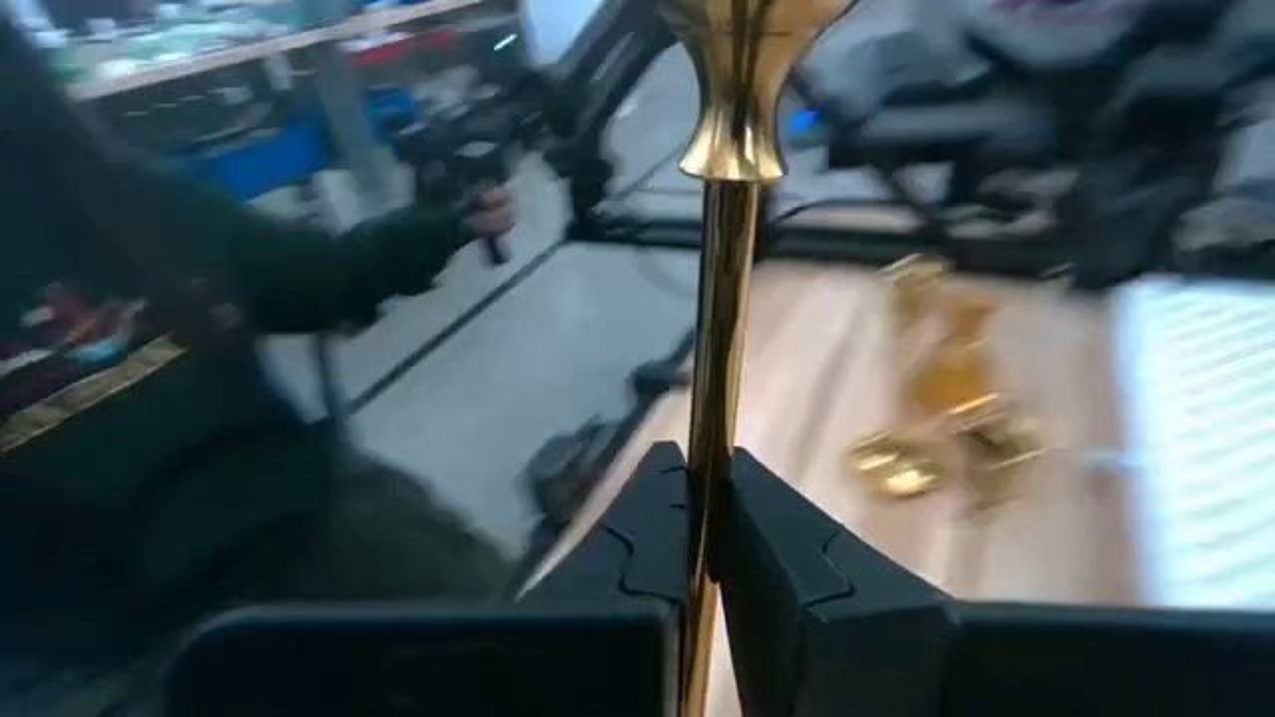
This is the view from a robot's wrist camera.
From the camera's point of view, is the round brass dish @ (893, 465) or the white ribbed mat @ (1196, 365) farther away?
the round brass dish
